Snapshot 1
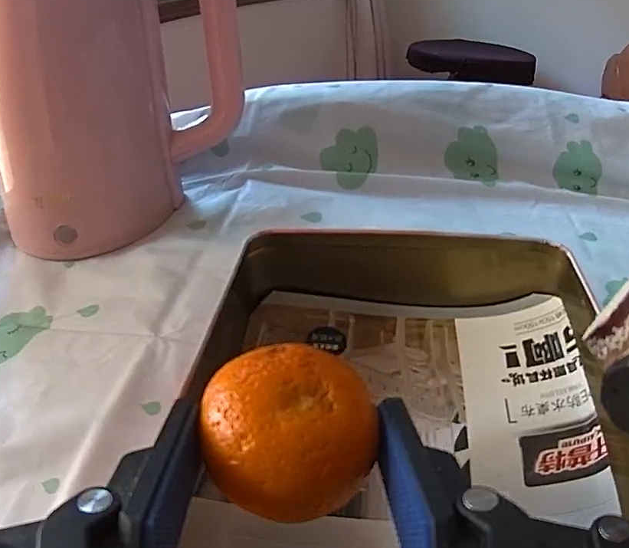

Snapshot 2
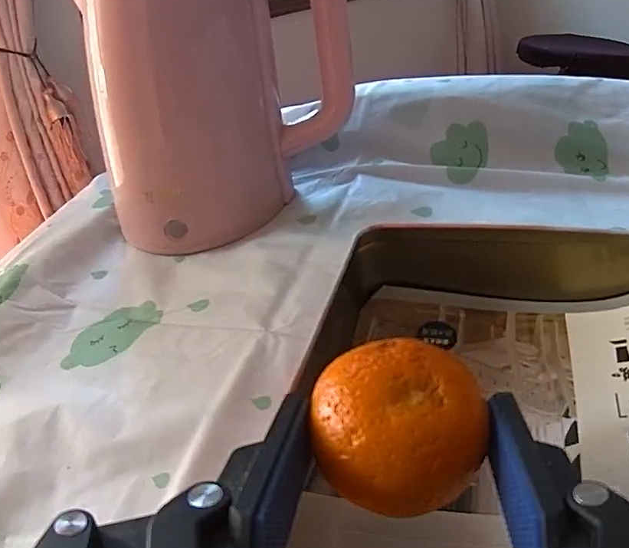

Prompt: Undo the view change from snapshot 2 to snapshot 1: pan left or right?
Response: left

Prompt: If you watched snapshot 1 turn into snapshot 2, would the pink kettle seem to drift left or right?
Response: right

